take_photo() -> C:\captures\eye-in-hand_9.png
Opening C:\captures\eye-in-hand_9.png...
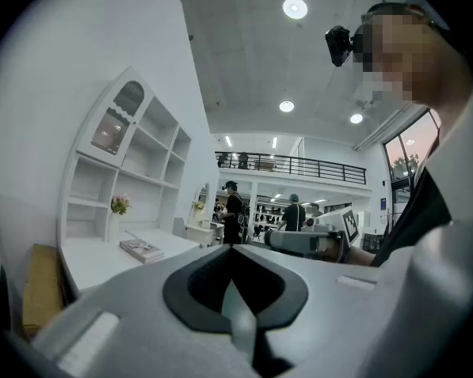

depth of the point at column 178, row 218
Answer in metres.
1.68 m

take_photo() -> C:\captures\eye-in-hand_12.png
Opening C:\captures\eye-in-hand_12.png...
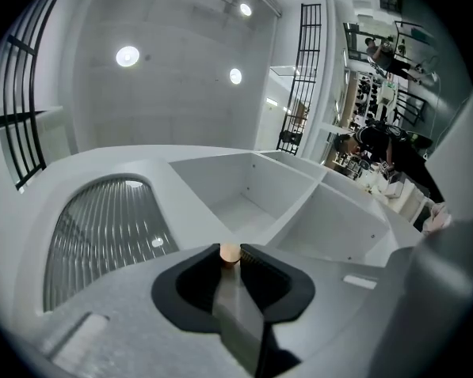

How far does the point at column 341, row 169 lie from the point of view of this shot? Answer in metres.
5.23 m

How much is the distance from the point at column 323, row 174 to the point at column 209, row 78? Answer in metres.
4.92 m

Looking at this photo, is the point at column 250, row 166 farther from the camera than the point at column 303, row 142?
no

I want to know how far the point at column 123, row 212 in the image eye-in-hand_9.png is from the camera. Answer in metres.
0.62 m

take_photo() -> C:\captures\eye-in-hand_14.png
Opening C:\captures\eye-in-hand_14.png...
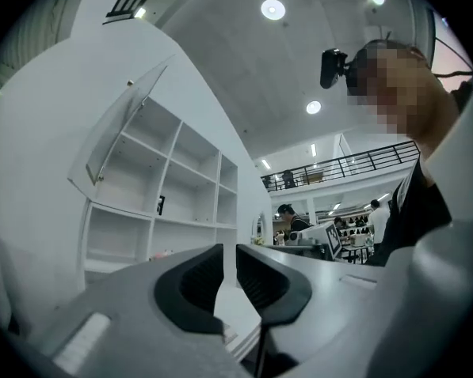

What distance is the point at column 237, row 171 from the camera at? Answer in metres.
1.20 m

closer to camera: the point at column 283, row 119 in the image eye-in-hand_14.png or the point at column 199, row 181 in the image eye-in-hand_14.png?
the point at column 199, row 181 in the image eye-in-hand_14.png

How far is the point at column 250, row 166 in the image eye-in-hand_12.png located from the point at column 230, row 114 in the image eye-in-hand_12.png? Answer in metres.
5.05 m

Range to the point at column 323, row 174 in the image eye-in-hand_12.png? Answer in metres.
0.50 m

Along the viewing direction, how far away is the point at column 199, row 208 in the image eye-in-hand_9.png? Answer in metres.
2.02 m

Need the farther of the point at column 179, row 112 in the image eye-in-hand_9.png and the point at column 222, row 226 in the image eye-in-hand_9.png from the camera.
the point at column 222, row 226 in the image eye-in-hand_9.png

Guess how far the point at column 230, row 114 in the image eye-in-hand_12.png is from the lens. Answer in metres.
4.58 m

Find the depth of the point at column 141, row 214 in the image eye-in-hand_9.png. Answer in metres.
1.02 m

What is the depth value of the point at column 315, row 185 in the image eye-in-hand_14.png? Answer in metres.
3.81 m

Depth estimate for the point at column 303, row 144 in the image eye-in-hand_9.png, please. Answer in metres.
5.01 m

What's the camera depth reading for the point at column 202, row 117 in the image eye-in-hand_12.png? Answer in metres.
3.96 m

